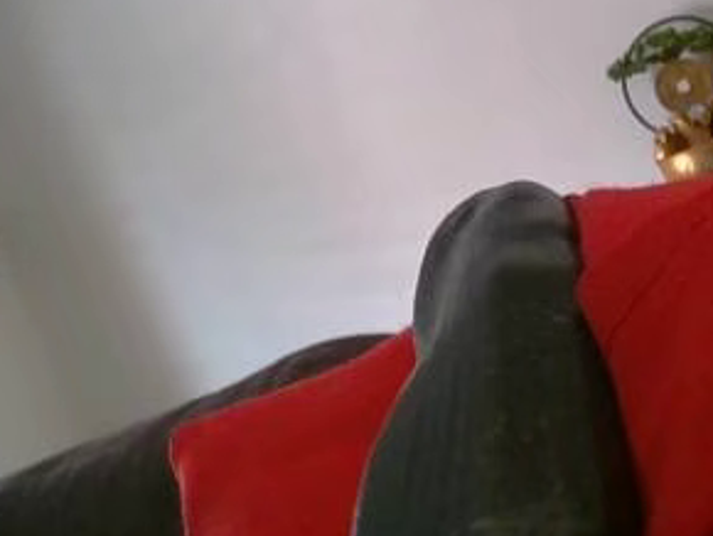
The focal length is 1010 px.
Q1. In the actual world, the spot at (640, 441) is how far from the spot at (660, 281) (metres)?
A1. 0.012

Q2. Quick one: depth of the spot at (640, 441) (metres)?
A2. 0.057

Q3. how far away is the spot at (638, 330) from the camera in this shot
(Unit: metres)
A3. 0.062

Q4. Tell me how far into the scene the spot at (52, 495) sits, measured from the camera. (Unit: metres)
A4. 0.861

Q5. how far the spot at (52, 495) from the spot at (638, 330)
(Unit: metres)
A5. 0.856

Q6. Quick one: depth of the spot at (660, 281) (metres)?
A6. 0.064

